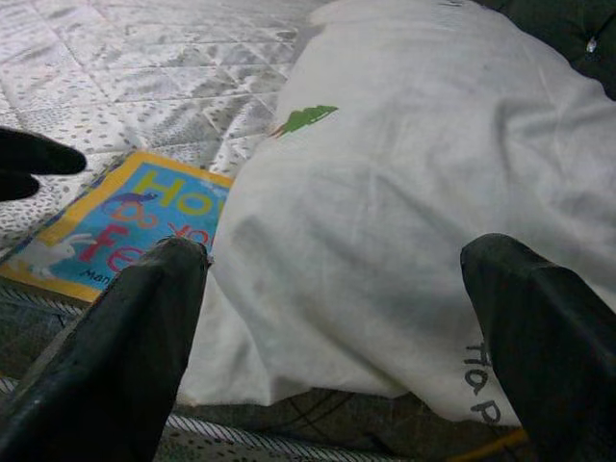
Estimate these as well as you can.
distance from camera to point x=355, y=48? about 34.4 cm
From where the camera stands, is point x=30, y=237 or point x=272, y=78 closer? point x=30, y=237
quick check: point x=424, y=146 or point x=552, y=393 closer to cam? point x=552, y=393
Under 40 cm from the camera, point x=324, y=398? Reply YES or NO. YES
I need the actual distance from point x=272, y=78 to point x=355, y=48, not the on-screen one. about 30.8 cm
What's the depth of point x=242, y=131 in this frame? about 49.2 cm
